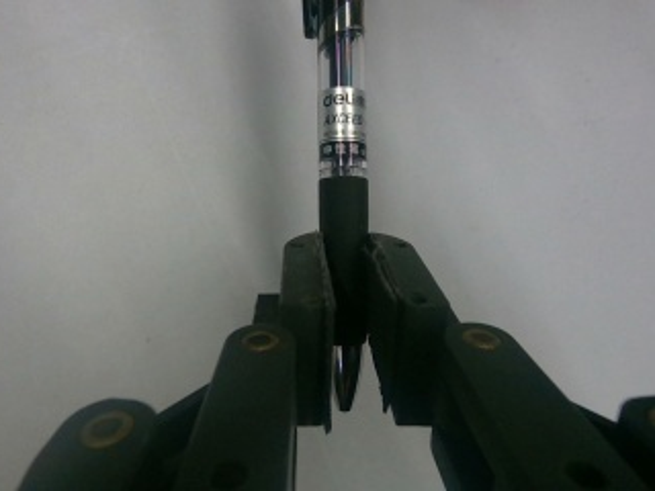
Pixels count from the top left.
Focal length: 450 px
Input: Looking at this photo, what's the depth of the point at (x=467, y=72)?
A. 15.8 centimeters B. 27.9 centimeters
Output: A
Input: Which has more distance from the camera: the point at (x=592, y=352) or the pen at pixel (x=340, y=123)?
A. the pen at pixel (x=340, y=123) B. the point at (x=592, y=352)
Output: B
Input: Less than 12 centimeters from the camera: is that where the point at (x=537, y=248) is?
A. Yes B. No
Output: B
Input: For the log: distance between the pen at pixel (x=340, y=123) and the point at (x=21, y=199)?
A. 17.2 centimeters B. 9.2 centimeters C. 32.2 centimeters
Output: B
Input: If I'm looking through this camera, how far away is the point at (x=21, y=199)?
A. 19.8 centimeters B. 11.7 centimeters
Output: B
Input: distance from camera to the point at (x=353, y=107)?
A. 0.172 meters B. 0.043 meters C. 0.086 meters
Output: C
